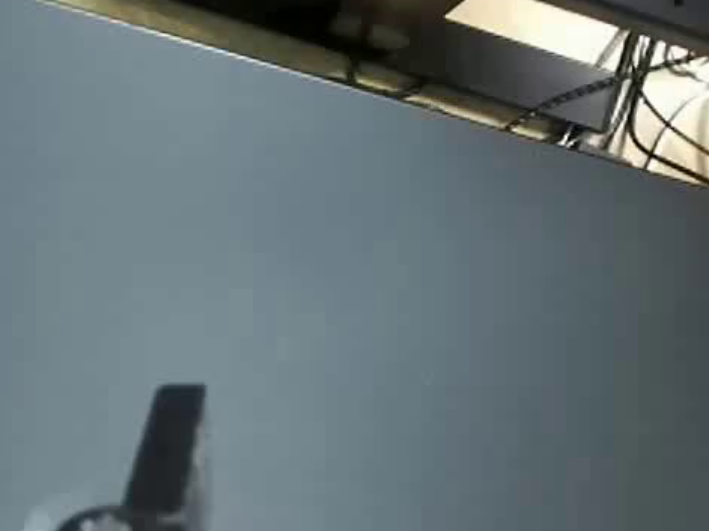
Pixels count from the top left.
The camera is separated from the spot at column 670, row 381 by 21.5 inches.
The straight-line distance between the spot at column 670, row 381 and the spot at column 217, row 378 is 8.7 inches.
Relative to the camera, the spot at column 381, row 521 sits at a depth of 21.1 inches.
A string stretched from the spot at column 368, row 406 to the spot at column 381, row 521 would measure 2.3 inches.
